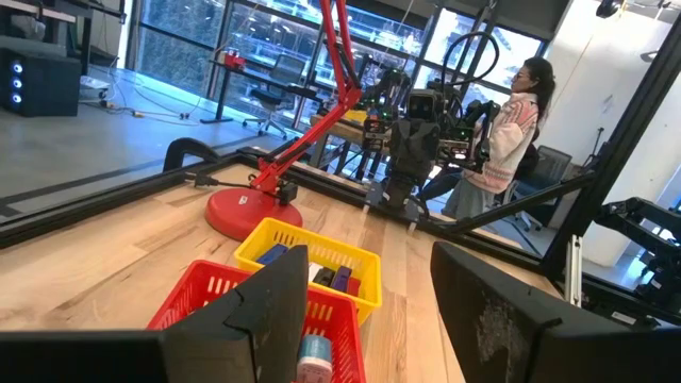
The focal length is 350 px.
Lining my fingers up with the yellow bin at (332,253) takes a sideways move of 24 mm to the left.
The approach-axis offset between the TCP and the yellow bin is 283 mm.
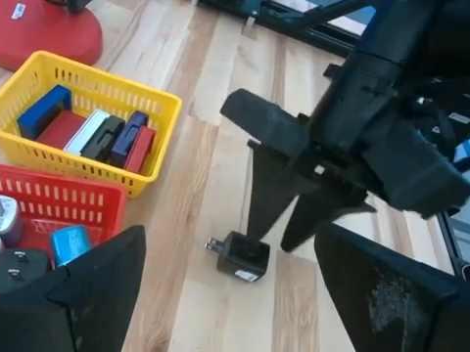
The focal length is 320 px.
Lining my fingers up with the black plug block at (244,252) takes a sideways move of 23 mm to the right.
The approach-axis offset between the TCP and the black plug block at (244,252) is 143 mm.
